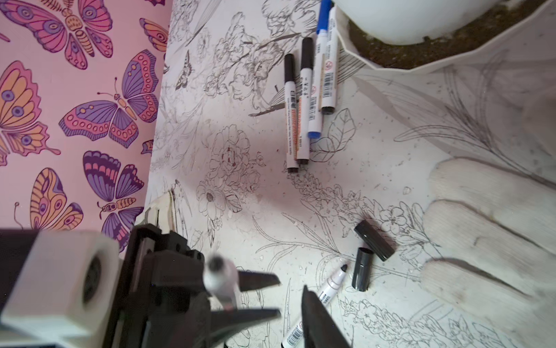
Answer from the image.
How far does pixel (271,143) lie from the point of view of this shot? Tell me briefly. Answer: Around 31.3 centimetres.
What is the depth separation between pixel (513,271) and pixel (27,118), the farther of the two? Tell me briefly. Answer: by 31.0 centimetres
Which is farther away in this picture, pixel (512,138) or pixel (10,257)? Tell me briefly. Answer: Pixel (512,138).
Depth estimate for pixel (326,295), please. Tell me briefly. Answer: Pixel (326,295) sits about 23.5 centimetres away.
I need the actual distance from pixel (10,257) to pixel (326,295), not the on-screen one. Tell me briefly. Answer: Just about 23.1 centimetres.
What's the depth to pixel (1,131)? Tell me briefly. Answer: Pixel (1,131) sits about 44.4 centimetres away.
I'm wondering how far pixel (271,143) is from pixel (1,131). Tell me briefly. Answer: Estimated: 61.2 centimetres.
